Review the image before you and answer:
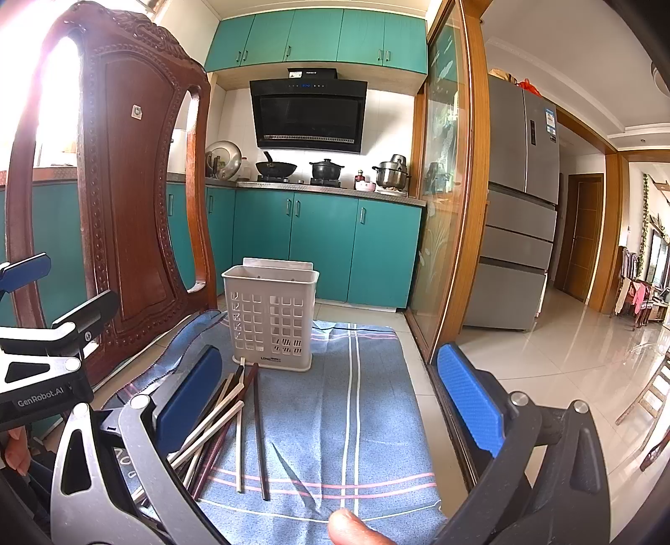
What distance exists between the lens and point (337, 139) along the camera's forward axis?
1.829m

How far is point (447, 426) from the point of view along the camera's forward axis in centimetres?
76.4

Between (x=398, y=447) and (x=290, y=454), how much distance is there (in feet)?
0.406

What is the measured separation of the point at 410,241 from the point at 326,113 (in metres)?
1.130

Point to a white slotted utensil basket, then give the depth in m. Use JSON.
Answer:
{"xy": [272, 319], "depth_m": 0.378}

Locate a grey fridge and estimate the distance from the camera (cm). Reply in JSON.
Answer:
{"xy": [519, 210], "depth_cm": 132.2}

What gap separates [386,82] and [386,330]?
6.593 ft

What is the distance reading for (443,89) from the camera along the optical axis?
3.873 ft

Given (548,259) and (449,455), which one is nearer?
(449,455)

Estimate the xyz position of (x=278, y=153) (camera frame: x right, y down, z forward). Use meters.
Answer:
(-0.434, -0.977, 1.925)

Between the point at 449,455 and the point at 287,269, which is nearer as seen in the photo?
the point at 287,269

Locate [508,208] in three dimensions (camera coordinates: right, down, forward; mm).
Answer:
(1125, -413, 1332)

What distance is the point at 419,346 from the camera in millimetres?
1320

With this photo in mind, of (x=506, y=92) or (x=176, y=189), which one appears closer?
(x=176, y=189)

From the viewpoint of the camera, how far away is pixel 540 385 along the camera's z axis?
0.950m

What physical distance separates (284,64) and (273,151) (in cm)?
74.6

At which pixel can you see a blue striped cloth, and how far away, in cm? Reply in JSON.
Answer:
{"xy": [360, 403], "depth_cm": 32.9}

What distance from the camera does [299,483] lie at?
0.642 ft

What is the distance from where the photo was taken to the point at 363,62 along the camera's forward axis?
54.00 inches

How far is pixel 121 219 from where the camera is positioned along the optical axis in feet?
0.854
